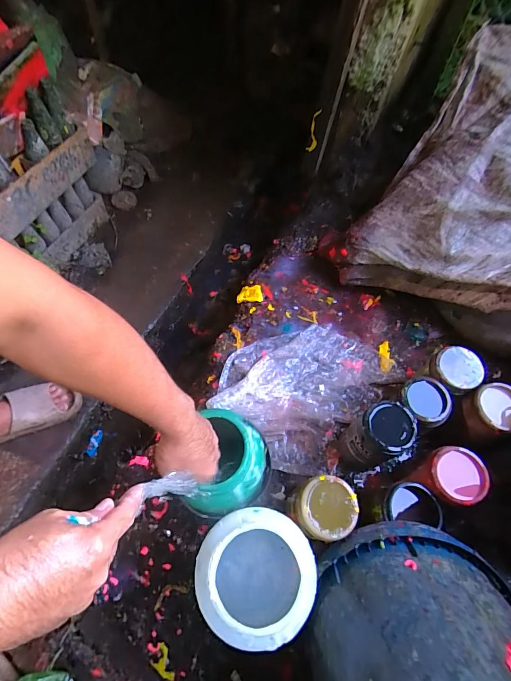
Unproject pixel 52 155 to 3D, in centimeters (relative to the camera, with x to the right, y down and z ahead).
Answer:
(-57.3, -52.5, 100.6)

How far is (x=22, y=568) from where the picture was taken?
26.5cm

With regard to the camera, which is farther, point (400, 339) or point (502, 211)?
point (400, 339)

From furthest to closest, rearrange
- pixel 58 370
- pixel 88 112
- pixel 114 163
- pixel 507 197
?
1. pixel 114 163
2. pixel 88 112
3. pixel 507 197
4. pixel 58 370

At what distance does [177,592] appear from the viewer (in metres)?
0.633

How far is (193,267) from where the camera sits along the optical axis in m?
1.284

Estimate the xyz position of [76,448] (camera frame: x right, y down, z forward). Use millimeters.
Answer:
(-517, 310, 1024)

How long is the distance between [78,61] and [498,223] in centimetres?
150.4

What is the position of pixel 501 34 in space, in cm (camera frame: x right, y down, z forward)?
(56.6, -70.3, 81.7)

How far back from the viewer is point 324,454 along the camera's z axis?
744mm

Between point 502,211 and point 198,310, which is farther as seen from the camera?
point 198,310

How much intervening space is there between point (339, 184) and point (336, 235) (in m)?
0.189

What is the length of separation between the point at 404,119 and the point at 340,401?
967mm

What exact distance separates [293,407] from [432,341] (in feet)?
1.335

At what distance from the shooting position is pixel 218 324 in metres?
1.293

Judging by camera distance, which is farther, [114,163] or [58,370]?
[114,163]

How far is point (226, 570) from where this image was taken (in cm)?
62.4

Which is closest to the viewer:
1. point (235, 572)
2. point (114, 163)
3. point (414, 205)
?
point (235, 572)

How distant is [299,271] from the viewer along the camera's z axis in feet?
3.237

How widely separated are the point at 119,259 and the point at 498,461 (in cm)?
131.1

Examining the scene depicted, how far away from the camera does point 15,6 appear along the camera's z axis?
3.830ft

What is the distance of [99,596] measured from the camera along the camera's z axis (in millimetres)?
623

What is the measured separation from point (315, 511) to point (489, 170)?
0.779 metres
